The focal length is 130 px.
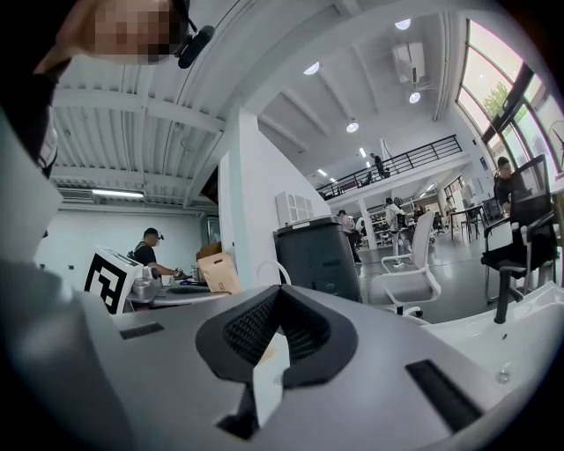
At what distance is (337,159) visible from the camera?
18.045ft

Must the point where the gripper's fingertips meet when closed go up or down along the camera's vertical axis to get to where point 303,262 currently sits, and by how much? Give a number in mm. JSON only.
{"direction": "down", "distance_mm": 229}

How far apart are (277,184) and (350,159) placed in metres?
4.771

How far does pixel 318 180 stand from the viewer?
6617 millimetres

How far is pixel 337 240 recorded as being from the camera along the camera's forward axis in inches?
33.36

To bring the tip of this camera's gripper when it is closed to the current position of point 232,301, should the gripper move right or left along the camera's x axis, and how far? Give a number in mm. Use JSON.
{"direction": "left", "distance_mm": 26}

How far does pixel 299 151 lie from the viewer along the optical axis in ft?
21.184

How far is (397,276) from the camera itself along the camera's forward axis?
0.625 meters

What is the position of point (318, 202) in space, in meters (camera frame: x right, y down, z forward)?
(1.002, -0.564, 3.679)

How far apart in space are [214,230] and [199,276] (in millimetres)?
878

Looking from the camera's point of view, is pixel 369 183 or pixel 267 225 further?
pixel 369 183

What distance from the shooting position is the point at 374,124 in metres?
4.181

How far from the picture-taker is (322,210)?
3671mm

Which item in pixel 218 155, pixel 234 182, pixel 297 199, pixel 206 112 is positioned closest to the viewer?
pixel 234 182

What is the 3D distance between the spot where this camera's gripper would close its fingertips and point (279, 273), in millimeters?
935

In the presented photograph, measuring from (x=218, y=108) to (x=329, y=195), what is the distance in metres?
5.821

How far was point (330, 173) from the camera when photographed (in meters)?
6.168

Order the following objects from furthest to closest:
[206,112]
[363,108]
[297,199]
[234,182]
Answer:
1. [363,108]
2. [297,199]
3. [206,112]
4. [234,182]

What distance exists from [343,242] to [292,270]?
417mm

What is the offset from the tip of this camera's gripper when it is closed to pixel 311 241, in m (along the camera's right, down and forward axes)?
(0.203, 0.083, 0.796)

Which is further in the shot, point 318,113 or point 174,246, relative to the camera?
point 318,113

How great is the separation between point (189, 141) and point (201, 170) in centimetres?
52.7

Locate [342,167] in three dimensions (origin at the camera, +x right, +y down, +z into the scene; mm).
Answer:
(2805, -2573, 5774)

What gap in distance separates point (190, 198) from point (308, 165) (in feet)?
17.957

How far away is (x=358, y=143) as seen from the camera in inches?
190.44

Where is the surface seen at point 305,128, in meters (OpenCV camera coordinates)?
(0.988, -4.172, 5.180)

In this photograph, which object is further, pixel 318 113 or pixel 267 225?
pixel 318 113
